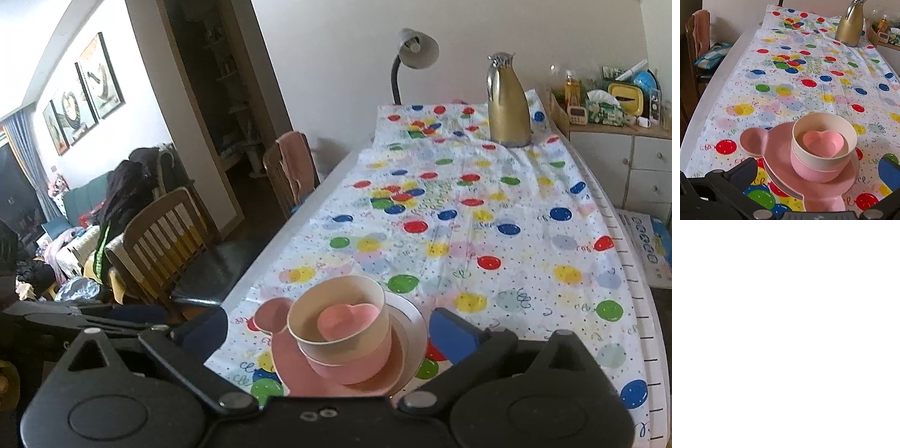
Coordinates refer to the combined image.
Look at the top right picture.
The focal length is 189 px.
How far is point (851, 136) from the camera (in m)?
0.333
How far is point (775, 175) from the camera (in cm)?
29.5
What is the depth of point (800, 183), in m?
0.316
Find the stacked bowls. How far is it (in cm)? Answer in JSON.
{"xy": [824, 147], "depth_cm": 35.0}
